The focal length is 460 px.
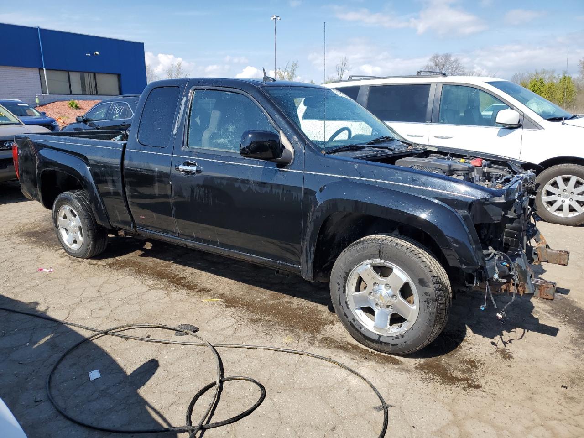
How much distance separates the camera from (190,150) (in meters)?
4.12

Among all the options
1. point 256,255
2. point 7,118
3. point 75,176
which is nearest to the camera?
point 256,255

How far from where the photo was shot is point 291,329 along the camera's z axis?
12.4ft

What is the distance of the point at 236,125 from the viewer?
3941 millimetres

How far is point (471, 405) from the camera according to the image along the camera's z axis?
2824 mm

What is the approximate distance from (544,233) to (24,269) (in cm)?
664

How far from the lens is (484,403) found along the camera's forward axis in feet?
9.34

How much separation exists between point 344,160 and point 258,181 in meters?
0.74

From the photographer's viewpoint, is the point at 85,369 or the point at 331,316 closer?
the point at 85,369

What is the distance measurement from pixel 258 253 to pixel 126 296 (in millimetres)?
1480

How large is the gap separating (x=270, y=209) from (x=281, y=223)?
150mm

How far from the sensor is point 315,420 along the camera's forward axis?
8.79 feet

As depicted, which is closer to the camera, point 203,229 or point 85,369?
point 85,369

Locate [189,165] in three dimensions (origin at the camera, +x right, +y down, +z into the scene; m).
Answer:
(-0.91, -0.47, 4.07)

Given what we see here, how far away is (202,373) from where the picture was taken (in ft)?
10.3

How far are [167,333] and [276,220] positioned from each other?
126cm

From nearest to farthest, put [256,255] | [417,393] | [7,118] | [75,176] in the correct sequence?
[417,393]
[256,255]
[75,176]
[7,118]

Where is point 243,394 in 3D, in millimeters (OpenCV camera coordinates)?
(-305, 1111, 2916)

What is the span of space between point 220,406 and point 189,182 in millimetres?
2005

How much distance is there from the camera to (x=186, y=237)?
171 inches

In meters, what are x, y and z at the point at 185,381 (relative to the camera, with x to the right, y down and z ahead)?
(-0.70, 1.08, 3.05)

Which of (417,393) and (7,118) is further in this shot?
(7,118)

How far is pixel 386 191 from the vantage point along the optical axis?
10.4 ft
